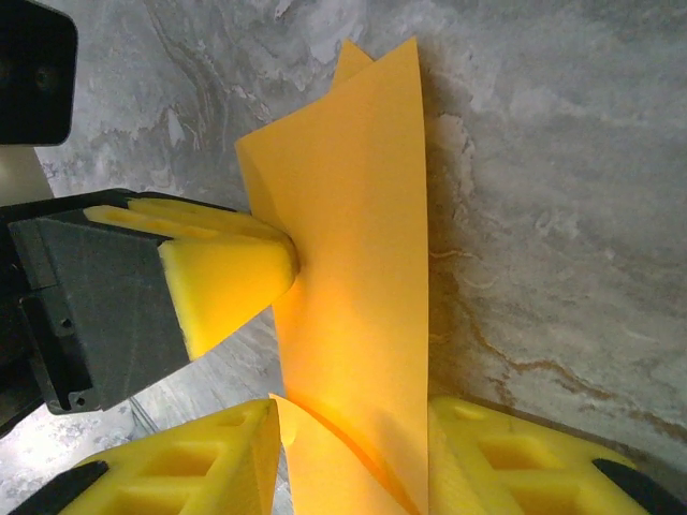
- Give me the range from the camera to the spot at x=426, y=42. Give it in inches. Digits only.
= 3.3
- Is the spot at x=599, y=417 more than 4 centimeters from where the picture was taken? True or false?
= true
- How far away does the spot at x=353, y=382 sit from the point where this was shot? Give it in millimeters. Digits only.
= 127
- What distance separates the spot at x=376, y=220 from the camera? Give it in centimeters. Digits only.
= 10.5
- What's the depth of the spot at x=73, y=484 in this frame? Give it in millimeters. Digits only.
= 59
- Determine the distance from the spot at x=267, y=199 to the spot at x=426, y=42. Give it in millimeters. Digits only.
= 81
